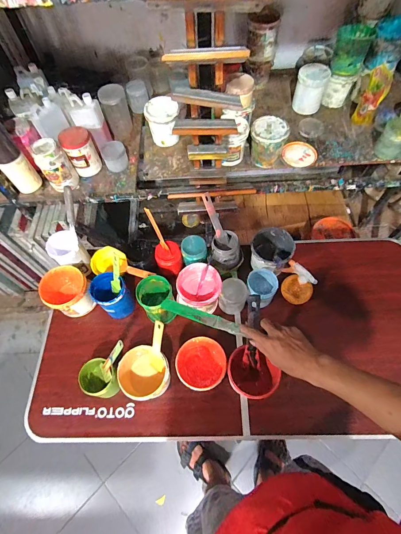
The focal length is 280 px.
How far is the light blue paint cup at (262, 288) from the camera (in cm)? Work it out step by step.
Endpoints: (262, 268), (262, 308)
Real span ≈ 12.1 cm
Span in the image = 308 - 268 = 40 px
Distance from the camera = focal length · real span / span in the image = 280 · 12.1 / 40 = 84.7 cm
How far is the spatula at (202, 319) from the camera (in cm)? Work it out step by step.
Endpoints: (161, 303), (241, 330)
Real span ≈ 20.5 cm
Span in the image = √((241 - 161)² + (330 - 303)²) = 84 px
Distance from the camera = focal length · real span / span in the image = 280 · 20.5 / 84 = 68.3 cm
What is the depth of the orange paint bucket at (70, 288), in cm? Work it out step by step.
Endpoints: (37, 291), (88, 291)
Real span ≈ 15.6 cm
Span in the image = 88 - 37 = 51 px
Distance from the camera = focal length · real span / span in the image = 280 · 15.6 / 51 = 85.6 cm
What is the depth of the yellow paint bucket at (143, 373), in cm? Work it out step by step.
Endpoints: (143, 344), (143, 401)
Real span ≈ 15.1 cm
Span in the image = 401 - 344 = 57 px
Distance from the camera = focal length · real span / span in the image = 280 · 15.1 / 57 = 74.2 cm
